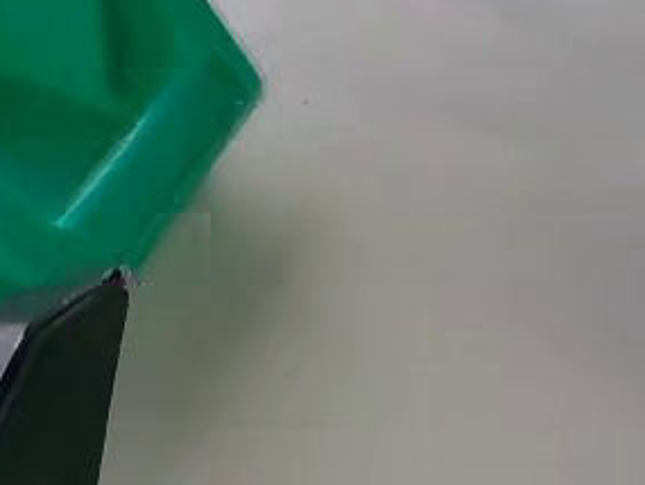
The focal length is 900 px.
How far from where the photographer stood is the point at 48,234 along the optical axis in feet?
0.809

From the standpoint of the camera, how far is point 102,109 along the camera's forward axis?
1.066ft

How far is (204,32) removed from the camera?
28.7cm

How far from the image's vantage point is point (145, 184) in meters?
0.276

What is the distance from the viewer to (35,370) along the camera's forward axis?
0.075 meters

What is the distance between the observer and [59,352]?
8.1 cm
